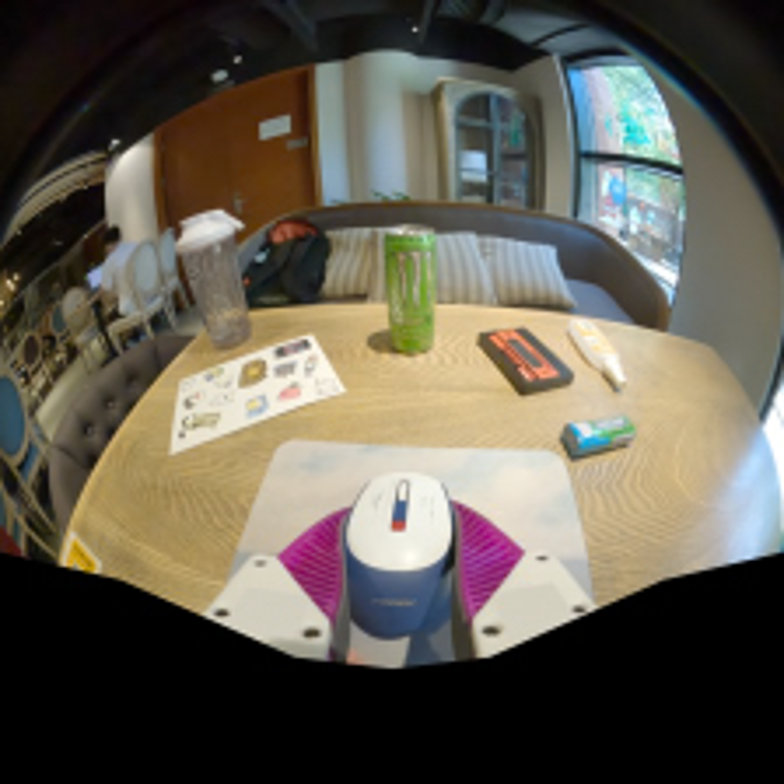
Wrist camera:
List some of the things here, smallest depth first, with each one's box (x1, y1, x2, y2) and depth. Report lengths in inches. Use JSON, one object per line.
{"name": "blue and green pack", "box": [560, 416, 637, 458], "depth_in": 9.4}
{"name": "green can", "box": [385, 224, 438, 354], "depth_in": 12.0}
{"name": "clear plastic cup", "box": [178, 210, 252, 350], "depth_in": 12.9}
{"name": "black and red cassette", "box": [480, 329, 574, 396], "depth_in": 14.0}
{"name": "sticker sheet", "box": [172, 336, 346, 455], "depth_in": 14.2}
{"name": "white bottle", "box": [567, 318, 626, 392], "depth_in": 15.2}
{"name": "striped pillow", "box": [480, 234, 578, 312], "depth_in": 40.6}
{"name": "striped pillow", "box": [368, 231, 497, 304], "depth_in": 41.2}
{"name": "gray sofa", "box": [238, 200, 668, 332], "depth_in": 43.1}
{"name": "black backpack", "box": [245, 228, 329, 308], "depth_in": 43.9}
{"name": "striped pillow", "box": [322, 228, 374, 298], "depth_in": 46.9}
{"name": "white chair", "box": [158, 228, 189, 315], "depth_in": 87.0}

